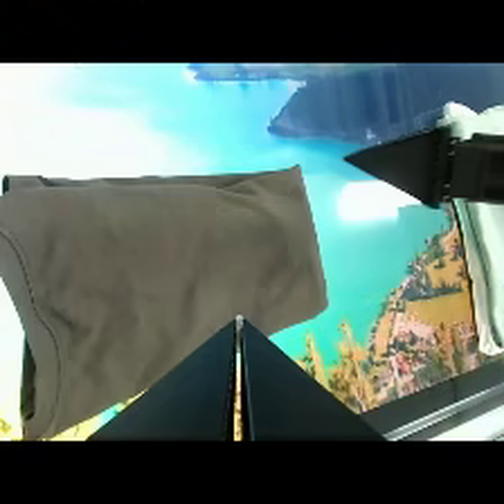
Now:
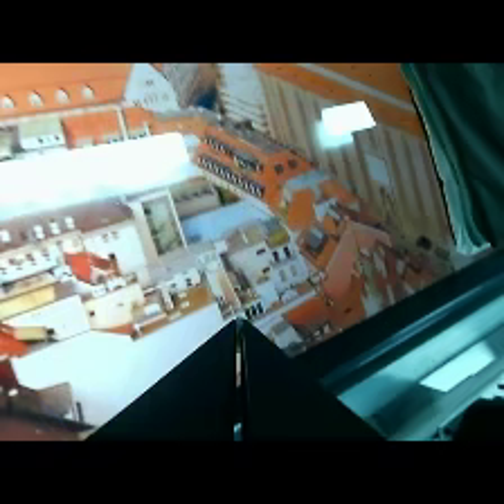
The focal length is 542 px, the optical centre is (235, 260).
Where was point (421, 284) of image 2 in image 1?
[445, 376]
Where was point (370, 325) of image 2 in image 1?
[394, 407]
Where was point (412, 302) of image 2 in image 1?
[435, 392]
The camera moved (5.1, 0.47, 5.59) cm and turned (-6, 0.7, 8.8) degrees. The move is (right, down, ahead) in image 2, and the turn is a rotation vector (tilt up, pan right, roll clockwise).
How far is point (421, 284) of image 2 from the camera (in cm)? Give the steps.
Match in image 1: (445, 376)
Lens distortion: small
Corrected for the turn = (445, 376) rotated by (6, -0.7, -8.8) degrees = (445, 285)
Shift in x = 445 − 421 = 24 px
Pixels from centre = 445 − 235 = 210 px
Depth = (focal length × move right − pixels from centre × move ahead) / shift = (542 × 5.1 − 210 × 5.59) / 24 = (2764.2 − 1173.9) / 24 = 1590.3 / 24 = 66.3 cm
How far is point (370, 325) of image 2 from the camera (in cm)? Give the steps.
Match in image 1: (394, 407)
Lens distortion: small
Corrected for the turn = (394, 407) rotated by (6, -0.7, -8.8) degrees = (400, 323)
Shift in x = 400 − 370 = 30 px
Pixels from centre = 400 − 235 = 165 px
Depth = (focal length × move right − pixels from centre × move ahead) / shift = (542 × 5.1 − 165 × 5.59) / 30 = (2764.2 − 922.35) / 30 = 1841.85 / 30 = 61.4 cm
